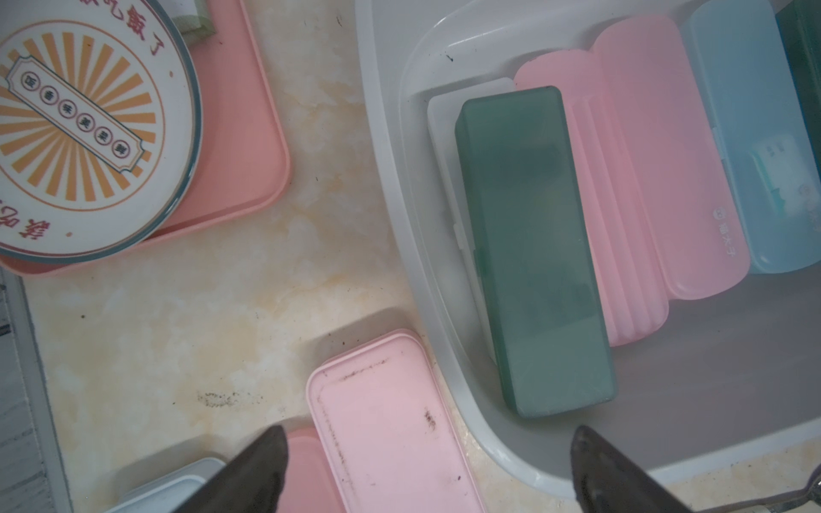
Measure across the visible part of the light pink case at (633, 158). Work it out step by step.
Real size ≈ 19.6 cm
Edge pixels: (593, 47), (685, 299)
Apparent size = sqrt((685 - 593)^2 + (299 - 47)^2) = 268 px
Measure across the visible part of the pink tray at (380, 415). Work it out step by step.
Real size ≈ 8.7 cm
Edge pixels: (330, 462), (449, 417)
Apparent size = sqrt((449 - 330)^2 + (462 - 417)^2) = 127 px
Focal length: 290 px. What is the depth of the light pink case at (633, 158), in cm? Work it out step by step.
Depth = focal length * real size / apparent size = 290 * 19.6 / 268 = 21.2 cm
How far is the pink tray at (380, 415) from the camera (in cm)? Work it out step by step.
Depth = focal length * real size / apparent size = 290 * 8.7 / 127 = 19.9 cm
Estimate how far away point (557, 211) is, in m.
0.185
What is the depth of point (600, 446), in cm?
8.0
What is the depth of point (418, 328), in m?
0.233
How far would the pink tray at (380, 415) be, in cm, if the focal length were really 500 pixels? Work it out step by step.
Depth = focal length * real size / apparent size = 500 * 8.7 / 127 = 34.3 cm
